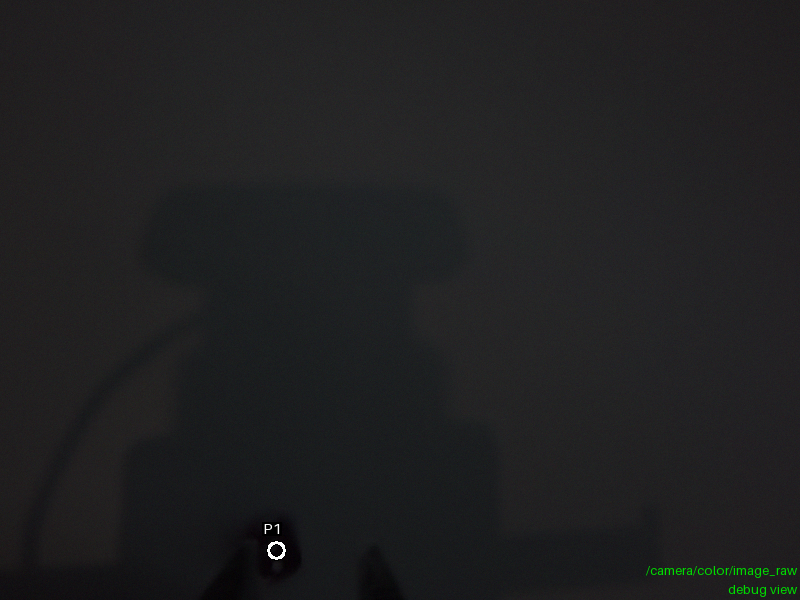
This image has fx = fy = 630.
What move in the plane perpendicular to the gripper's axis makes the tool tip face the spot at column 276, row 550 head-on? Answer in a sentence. The planar move that aligns the end effector with the spot at column 276, row 550 is 1.3 cm left and 4.7 cm down.
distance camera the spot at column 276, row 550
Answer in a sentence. From the lens, the spot at column 276, row 550 is about 14.9 cm away.
